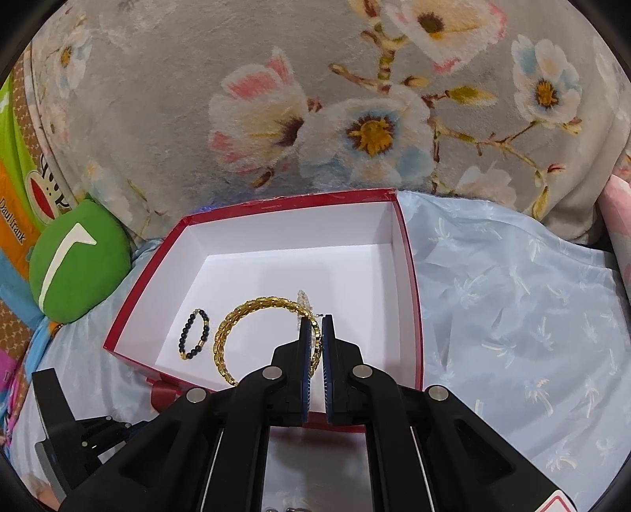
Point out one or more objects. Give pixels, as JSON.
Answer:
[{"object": "black bead bracelet", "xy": [194, 334]}, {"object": "gold chain bangle", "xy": [252, 319]}]

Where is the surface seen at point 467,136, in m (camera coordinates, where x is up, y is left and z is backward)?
(0.193, -0.226, -0.278)

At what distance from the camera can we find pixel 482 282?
0.858 feet

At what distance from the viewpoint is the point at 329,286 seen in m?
0.310

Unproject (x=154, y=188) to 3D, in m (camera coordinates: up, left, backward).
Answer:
(0.157, 0.336, -0.406)

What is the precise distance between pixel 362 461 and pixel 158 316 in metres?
0.312

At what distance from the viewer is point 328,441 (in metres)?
0.180

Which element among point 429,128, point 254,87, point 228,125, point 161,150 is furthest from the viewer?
point 161,150

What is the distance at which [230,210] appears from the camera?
334 millimetres

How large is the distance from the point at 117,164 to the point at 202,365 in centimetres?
44.0

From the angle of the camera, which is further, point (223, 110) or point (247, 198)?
point (247, 198)

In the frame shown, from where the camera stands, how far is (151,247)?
20.36 inches

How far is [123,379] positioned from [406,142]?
554 mm

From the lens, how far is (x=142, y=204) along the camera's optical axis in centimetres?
43.8

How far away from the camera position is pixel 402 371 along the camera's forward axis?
20.9 centimetres

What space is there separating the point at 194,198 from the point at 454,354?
50.7cm

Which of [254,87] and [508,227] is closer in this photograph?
[254,87]

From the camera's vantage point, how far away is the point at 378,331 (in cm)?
25.2
